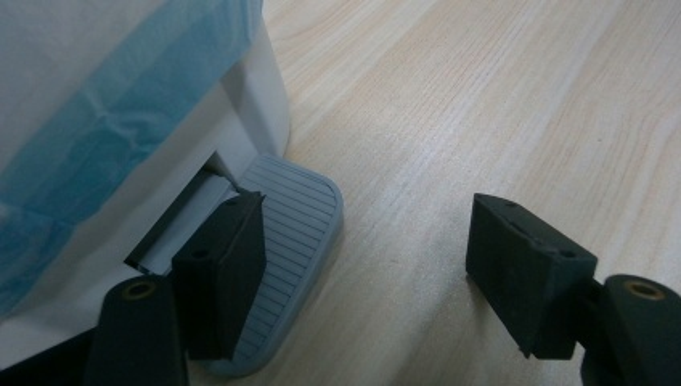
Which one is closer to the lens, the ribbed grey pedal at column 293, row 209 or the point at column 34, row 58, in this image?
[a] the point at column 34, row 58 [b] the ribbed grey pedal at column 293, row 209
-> a
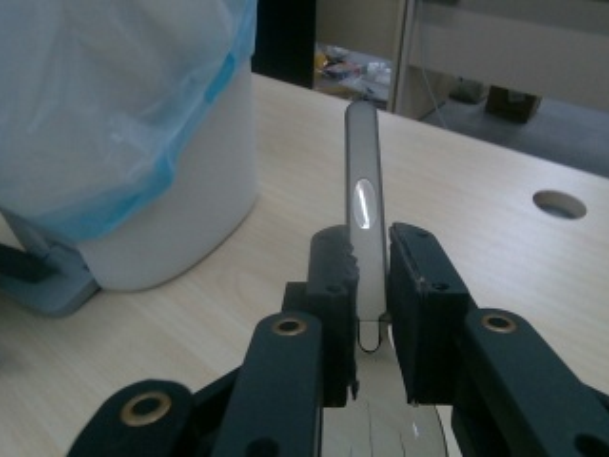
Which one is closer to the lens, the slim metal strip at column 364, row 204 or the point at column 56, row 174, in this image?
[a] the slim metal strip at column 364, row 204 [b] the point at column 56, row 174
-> a
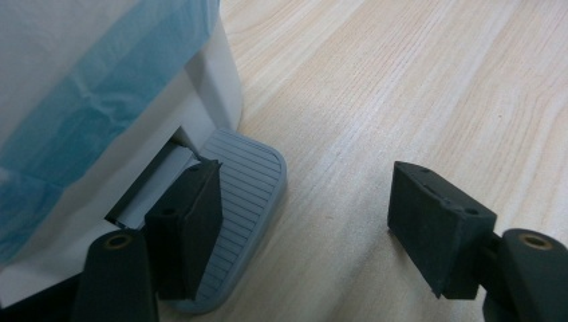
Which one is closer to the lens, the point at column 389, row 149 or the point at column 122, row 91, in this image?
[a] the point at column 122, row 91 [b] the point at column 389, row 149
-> a
